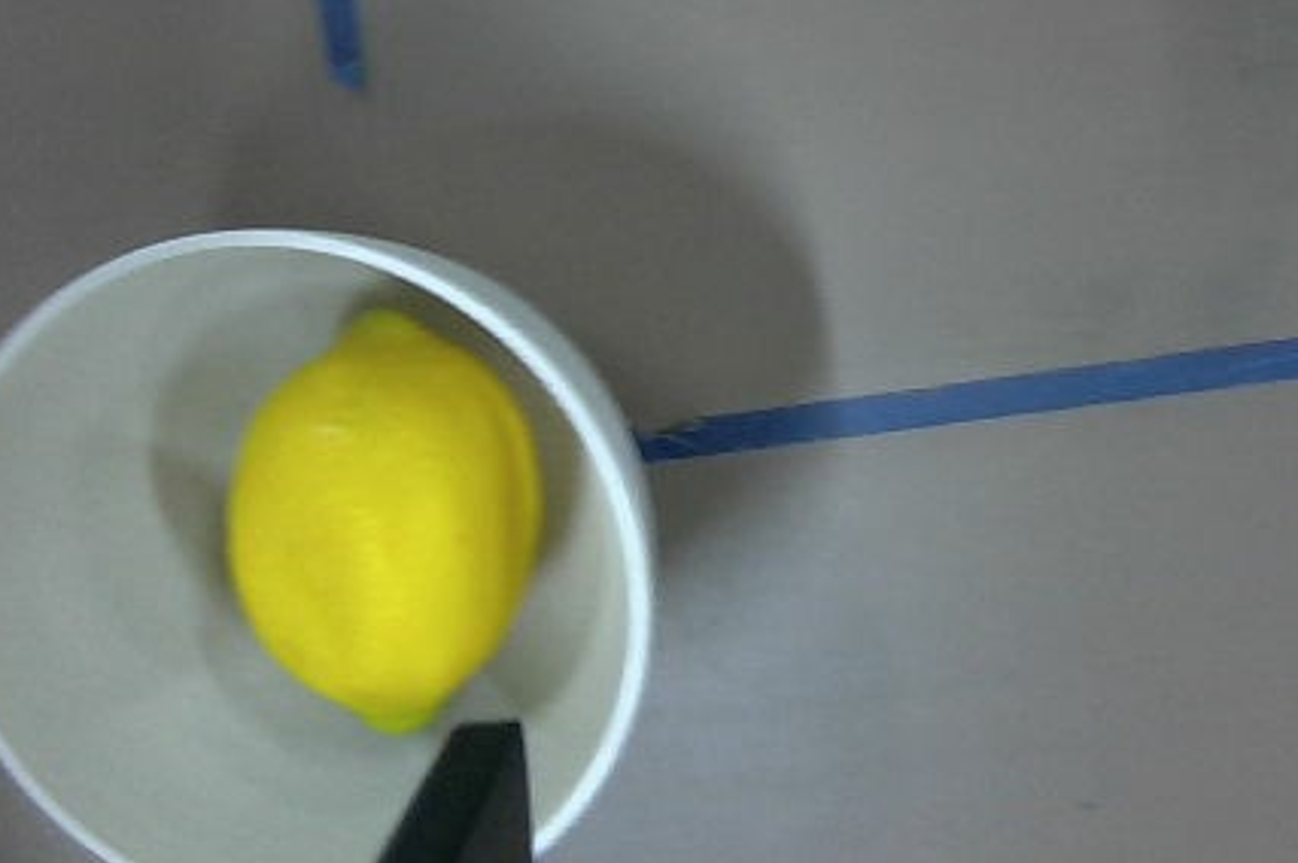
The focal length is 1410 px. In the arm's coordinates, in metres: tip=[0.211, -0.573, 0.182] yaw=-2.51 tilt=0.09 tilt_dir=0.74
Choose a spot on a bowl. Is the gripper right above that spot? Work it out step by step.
Bowl: pixel (120, 685)
Spot straight below the gripper: (963, 379)
Gap right in the picture ≈ -0.205 m
Gap up in the picture ≈ -0.068 m
Picture right, in the arm's axes = (cos(yaw), sin(yaw)) = (cos(-2.51), sin(-2.51)) = (-0.807, -0.590)
Picture up, in the arm's axes = (-sin(yaw), cos(yaw)) = (0.590, -0.807)
Move = gap right × picture right + gap up × picture up = -0.205 × (-0.807, -0.590) + (-0.068) × (0.590, -0.807) = (0.125, 0.176) m
Target = tip + move = (0.211, -0.573) + (0.125, 0.176) = (0.336, -0.397) m
Distance to move = √(0.125² + 0.176²) = 0.216 m
Lined up (within 0.02 m)? 0.216 ≥ 0.02, so no
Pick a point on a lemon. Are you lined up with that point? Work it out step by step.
Lemon: pixel (384, 527)
Spot straight below the gripper: (963, 379)
Gap right in the picture ≈ -0.132 m
Gap up in the picture ≈ -0.026 m
Picture right, in the arm's axes = (cos(yaw), sin(yaw)) = (cos(-2.51), sin(-2.51)) = (-0.807, -0.590)
Picture up, in the arm's axes = (-sin(yaw), cos(yaw)) = (0.590, -0.807)
Move = gap right × picture right + gap up × picture up = -0.132 × (-0.807, -0.590) + (-0.026) × (0.590, -0.807) = (0.091, 0.099) m
Target = tip + move = (0.211, -0.573) + (0.091, 0.099) = (0.302, -0.474) m
Distance to move = √(0.091² + 0.099²) = 0.134 m
Lined up (within 0.02 m)? 0.134 ≥ 0.02, so no
